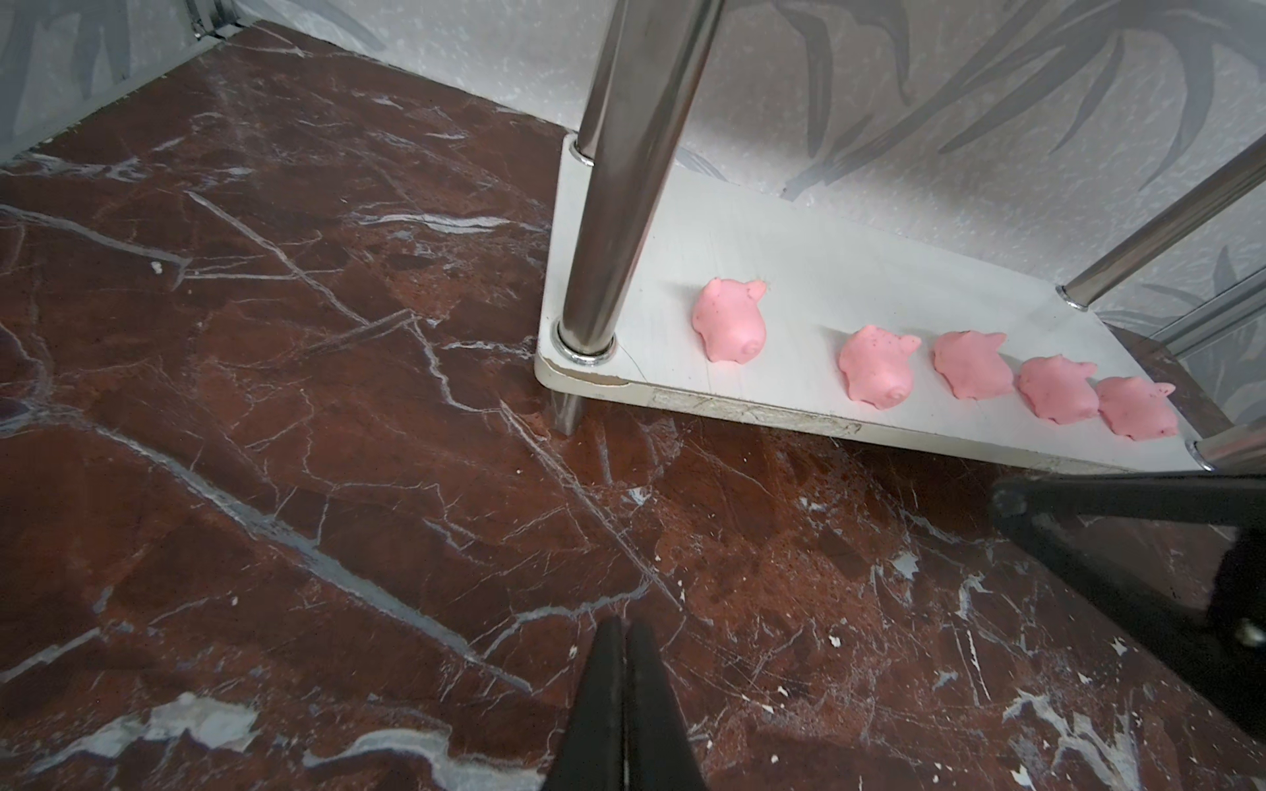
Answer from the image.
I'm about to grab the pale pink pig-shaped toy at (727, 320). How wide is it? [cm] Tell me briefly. 3.5 centimetres wide.
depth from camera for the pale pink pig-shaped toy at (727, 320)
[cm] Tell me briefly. Around 21.2 centimetres.
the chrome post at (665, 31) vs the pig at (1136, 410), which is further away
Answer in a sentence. The pig lies farther out.
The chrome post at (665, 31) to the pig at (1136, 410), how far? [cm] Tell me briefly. ~38.7 centimetres
